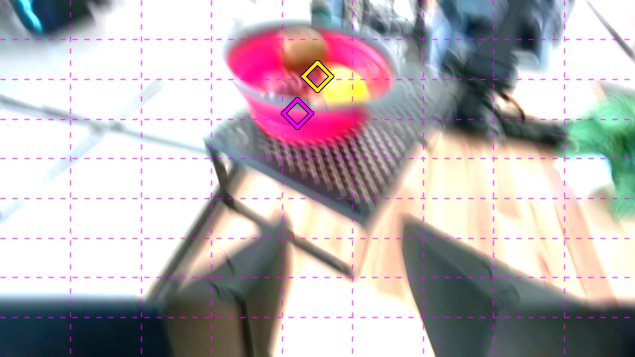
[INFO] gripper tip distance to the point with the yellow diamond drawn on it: 31.8cm
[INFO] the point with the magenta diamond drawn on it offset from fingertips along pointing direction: 21.1cm
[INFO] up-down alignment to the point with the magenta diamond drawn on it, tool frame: 1.2cm up
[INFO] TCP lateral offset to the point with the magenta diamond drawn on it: 3.2cm to the left
